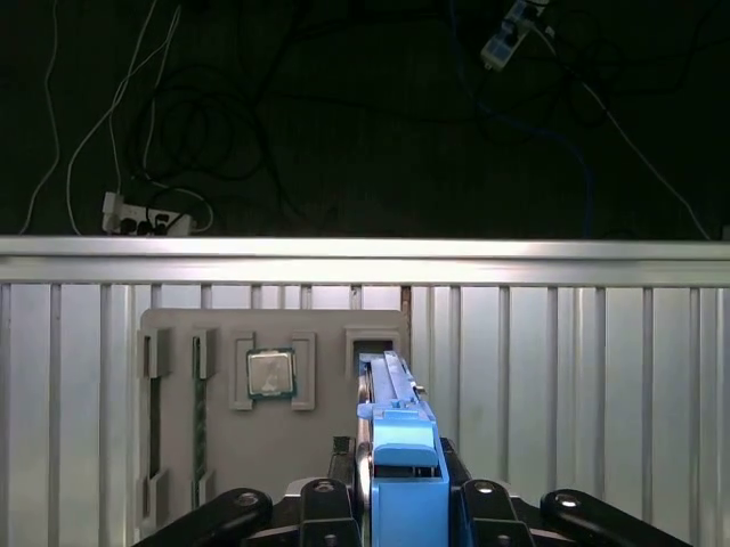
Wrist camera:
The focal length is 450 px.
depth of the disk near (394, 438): 12.8 cm.
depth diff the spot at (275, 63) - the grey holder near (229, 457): 84.5 cm.
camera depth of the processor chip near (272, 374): 33.9 cm.
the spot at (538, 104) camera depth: 121.6 cm.
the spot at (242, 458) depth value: 35.0 cm.
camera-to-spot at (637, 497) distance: 36.6 cm.
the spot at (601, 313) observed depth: 36.7 cm.
